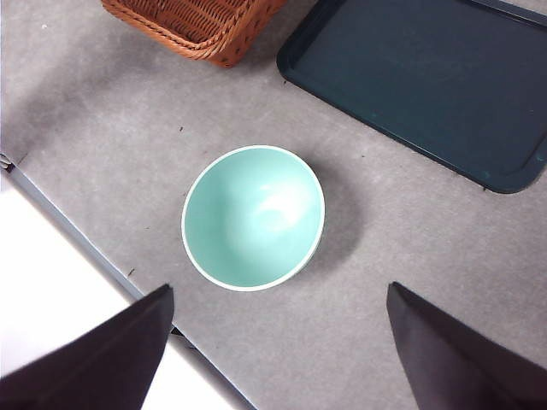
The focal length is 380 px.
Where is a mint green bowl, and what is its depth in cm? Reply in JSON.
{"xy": [254, 218], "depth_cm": 35.9}
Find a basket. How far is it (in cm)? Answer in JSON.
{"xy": [192, 26], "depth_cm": 45.1}
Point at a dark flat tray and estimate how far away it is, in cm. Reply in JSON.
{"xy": [427, 81], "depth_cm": 35.6}
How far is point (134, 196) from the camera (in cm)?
40.6
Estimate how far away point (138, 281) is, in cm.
37.4
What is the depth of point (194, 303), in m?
0.352
